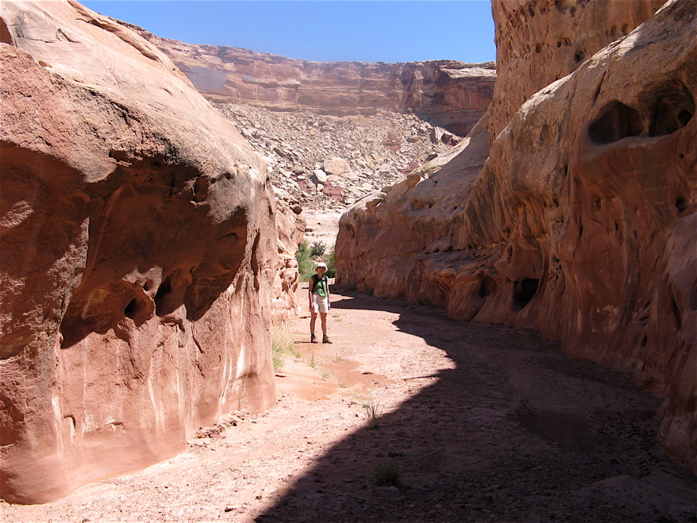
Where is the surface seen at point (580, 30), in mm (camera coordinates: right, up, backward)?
(5946, 5916, -14461)

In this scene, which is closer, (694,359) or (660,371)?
(694,359)

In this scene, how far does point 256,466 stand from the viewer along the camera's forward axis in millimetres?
4062

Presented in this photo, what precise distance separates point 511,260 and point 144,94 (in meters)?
9.98

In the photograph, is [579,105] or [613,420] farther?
[579,105]

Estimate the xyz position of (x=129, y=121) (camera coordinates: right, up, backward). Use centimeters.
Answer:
(-133, 85, -343)

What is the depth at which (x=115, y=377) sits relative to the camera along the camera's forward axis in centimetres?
383

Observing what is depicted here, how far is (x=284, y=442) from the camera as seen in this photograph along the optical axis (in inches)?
183

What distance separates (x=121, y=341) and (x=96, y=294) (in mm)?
380

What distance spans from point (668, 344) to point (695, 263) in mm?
1588

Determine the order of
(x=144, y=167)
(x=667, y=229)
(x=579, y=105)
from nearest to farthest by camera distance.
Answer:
(x=144, y=167), (x=667, y=229), (x=579, y=105)

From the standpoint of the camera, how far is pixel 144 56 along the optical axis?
511cm

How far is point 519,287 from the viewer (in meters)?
12.4

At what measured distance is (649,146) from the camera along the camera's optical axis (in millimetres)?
6445

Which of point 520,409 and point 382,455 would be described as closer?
point 382,455

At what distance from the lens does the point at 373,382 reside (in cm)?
715

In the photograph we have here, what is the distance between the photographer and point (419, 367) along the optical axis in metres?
8.05

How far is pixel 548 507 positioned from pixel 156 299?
3.01 meters

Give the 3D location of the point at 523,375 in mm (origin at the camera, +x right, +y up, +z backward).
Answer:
(2212, -1445, -7137)

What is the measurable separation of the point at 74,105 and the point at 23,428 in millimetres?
1819

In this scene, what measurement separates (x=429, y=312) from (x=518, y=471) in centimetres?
1253

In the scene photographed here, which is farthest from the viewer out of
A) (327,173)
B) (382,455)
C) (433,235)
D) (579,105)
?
(327,173)

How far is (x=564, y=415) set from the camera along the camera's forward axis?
5.26 m
